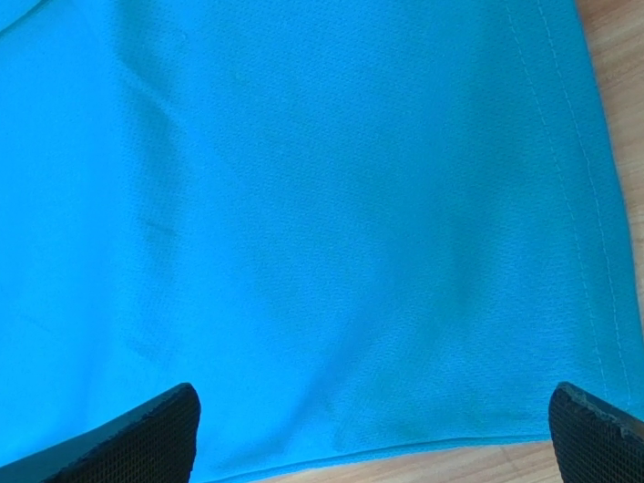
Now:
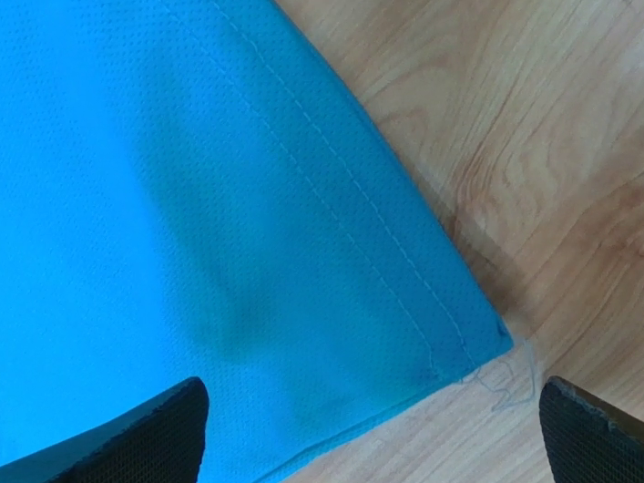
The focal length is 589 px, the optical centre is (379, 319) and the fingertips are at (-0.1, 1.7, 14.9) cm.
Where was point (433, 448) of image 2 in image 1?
[539, 468]
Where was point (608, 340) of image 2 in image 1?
out of view
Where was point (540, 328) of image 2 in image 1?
out of view
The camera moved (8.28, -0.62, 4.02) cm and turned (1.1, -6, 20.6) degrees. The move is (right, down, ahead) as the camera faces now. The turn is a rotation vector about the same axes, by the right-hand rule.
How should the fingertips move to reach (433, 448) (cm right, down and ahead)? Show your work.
In image 1: (539, 468)
Lens distortion: small
With the camera's turn undone = (539, 468) rotated by (-1.1, 6, -20.6) degrees = (654, 406)
Disparity in x = 654 - 433 = 221 px
Pixels from centre = 654 - 379 = 275 px
Depth = (focal length * move right - pixels from centre * move ahead) / disparity = (589 * 8.28 - 275 * 4.02) / 221 = (4876.92 - 1105.5) / 221 = 3771.42 / 221 = 17.1 cm
Right of the camera = (x - centre x) * depth / focal length = (433 - 379) * 17.1 / 589 = 1.6 cm
Down from the camera = (y - centre y) * depth / focal length = (448 - 319) * 17.1 / 589 = 3.7 cm
Offset = (right, down, depth) - fingertips = (1.6, 3.7, 17.1) - (-0.1, 1.7, 14.9) = (1.7, 2.0, 2.2) cm
If I closed now, would that point be between the fingertips? no
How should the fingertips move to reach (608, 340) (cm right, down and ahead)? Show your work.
In image 1: out of view, so can't triangulate
Depth by eye ~ 14.2 cm
Right of the camera = (x - centre x) * depth / focal length = (608 - 379) * 14.2 / 589 = 5.5 cm
Down from the camera = (y - centre y) * depth / focal length = (340 - 319) * 14.2 / 589 = 0.5 cm
Offset = (right, down, depth) - fingertips = (5.5, 0.5, 14.2) - (-0.1, 1.7, 14.9) = (5.6, -1.2, -0.7) cm
If I closed now, would that point be between the fingertips? no
